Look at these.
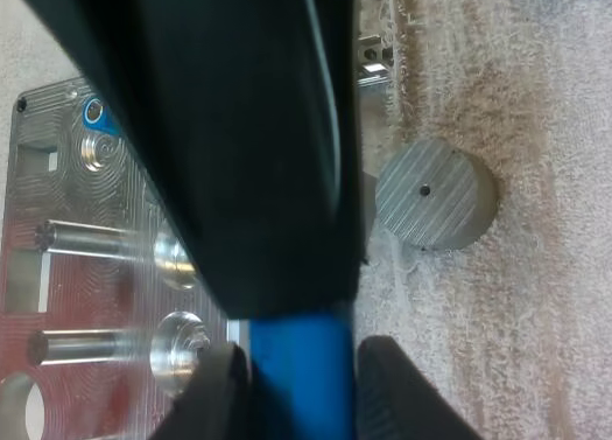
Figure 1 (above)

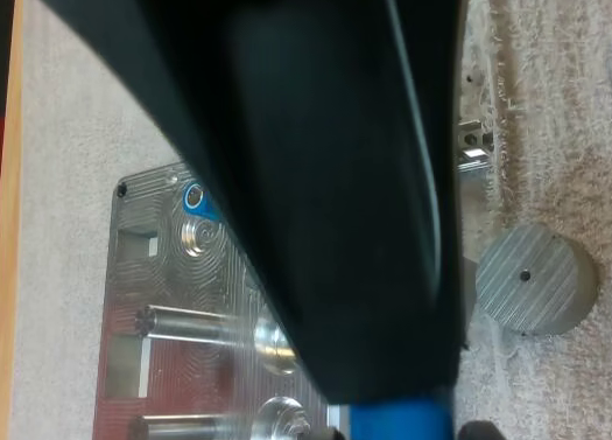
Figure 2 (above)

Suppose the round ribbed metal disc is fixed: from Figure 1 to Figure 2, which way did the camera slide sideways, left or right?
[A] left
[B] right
[A]
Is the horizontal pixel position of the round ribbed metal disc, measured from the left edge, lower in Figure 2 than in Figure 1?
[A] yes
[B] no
[B]
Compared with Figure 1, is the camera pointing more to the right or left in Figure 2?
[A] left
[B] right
[A]
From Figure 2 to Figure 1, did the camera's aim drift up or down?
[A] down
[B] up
[A]
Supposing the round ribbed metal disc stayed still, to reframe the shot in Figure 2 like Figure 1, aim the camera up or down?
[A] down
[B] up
[A]
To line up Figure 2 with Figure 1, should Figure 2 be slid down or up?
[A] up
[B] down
[A]
